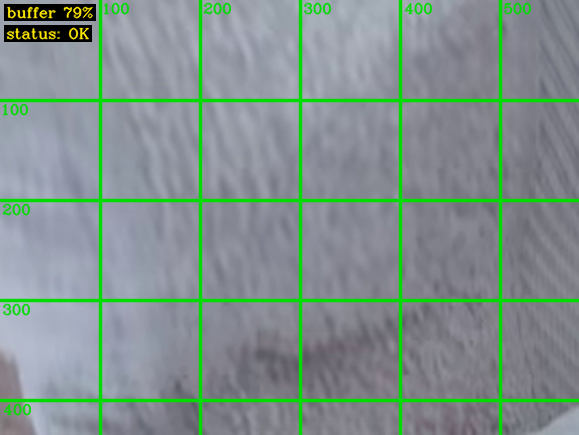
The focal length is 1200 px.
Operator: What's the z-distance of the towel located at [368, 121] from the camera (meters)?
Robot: 0.143 m
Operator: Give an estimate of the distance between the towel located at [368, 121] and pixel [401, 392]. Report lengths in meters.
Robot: 0.036 m
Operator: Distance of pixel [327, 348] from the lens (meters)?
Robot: 0.150 m
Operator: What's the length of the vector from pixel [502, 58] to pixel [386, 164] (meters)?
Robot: 0.020 m
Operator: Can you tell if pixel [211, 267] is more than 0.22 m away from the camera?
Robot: no
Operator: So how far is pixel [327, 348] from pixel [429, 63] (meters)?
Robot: 0.038 m
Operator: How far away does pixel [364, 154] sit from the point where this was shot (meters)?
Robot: 0.144 m
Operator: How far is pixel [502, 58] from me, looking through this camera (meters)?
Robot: 0.144 m
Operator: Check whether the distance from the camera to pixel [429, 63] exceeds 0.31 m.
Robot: no
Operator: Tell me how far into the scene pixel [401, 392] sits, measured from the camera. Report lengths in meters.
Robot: 0.153 m
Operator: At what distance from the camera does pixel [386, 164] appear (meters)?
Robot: 0.145 m
